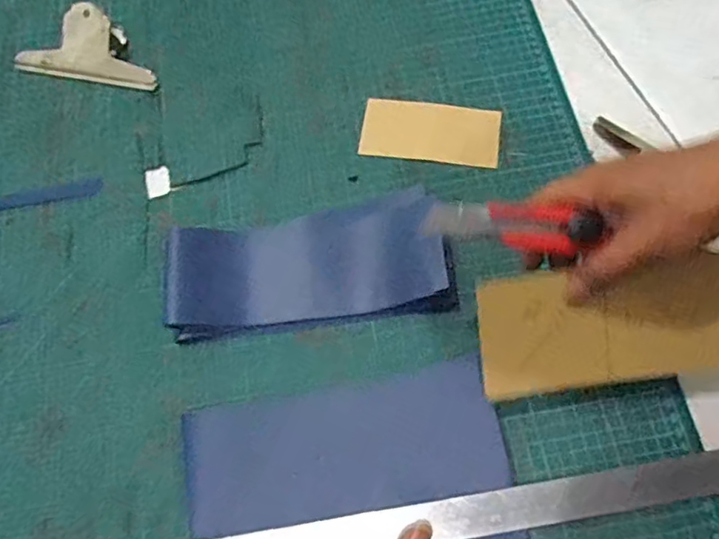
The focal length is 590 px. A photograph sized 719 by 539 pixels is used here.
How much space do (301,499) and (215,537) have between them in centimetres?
6.4

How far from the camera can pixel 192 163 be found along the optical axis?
0.524 m

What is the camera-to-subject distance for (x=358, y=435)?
0.426m

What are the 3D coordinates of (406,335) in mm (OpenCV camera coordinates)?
(36, 50, 447)

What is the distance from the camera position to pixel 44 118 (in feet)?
1.790

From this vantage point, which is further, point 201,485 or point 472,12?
point 472,12

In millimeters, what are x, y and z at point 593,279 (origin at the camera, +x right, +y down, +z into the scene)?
(146, 6, 369)

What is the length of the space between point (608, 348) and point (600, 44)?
31.5cm

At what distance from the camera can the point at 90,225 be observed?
50.7 centimetres

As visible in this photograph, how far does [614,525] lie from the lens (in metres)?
0.394

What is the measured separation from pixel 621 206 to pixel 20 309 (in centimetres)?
45.5

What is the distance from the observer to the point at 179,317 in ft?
1.465

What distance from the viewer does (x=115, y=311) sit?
47.5 centimetres

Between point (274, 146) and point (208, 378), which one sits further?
point (274, 146)

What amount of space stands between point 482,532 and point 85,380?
12.24 inches

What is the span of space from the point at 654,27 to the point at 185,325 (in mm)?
513

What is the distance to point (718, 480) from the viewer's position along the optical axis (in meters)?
0.401

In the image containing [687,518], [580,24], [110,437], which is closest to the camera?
[687,518]

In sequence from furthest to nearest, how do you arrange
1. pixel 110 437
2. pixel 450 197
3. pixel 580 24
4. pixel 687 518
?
pixel 580 24, pixel 450 197, pixel 110 437, pixel 687 518

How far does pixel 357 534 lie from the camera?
41.0 centimetres

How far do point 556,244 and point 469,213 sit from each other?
0.188 ft

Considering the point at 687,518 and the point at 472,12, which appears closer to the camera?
the point at 687,518

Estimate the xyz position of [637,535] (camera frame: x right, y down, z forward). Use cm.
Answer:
(18.4, 17.6, 39.1)
